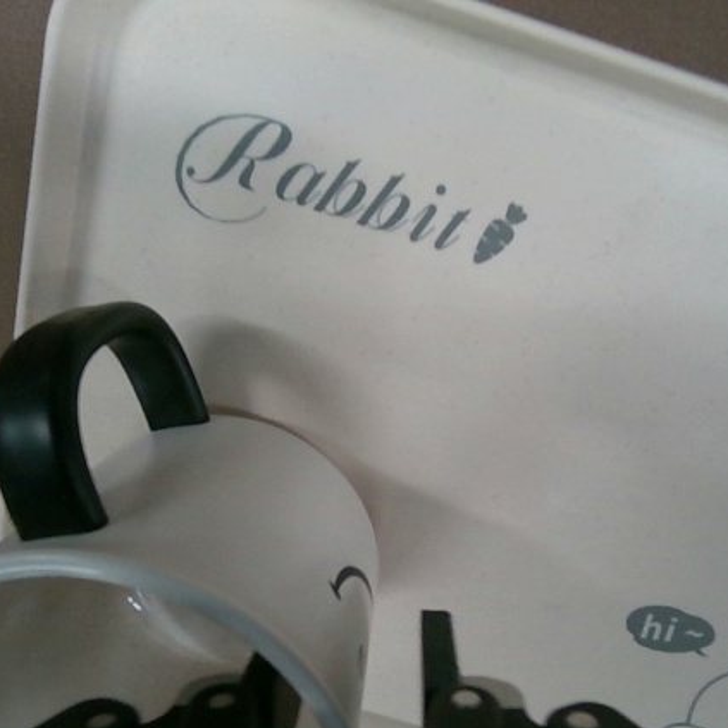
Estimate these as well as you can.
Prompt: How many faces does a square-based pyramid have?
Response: Five

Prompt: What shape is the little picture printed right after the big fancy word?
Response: It is shaped like a small carrot with a leafy top.

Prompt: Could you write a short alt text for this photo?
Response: A white mug lies on its side on a pale tray printed with decorative lettering, with black gripper parts at the bottom edge.

Prompt: Relative move from jaws to the cup near (215, 568)?
Response: 2.2 cm to the left, 4.1 cm up and 4.5 cm back.

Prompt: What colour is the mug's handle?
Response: Black

